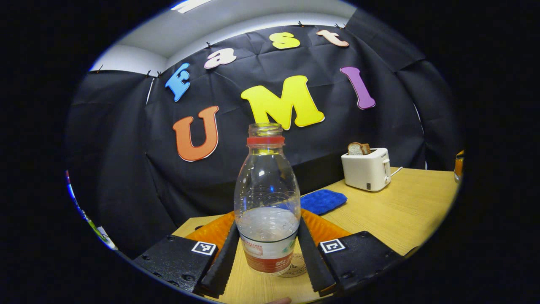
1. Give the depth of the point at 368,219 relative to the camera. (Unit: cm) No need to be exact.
24 cm
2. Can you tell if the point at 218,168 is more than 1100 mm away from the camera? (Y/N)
N
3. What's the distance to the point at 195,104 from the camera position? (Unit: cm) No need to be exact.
62 cm
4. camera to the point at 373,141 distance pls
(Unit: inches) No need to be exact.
22 in
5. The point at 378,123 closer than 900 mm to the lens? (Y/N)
Y
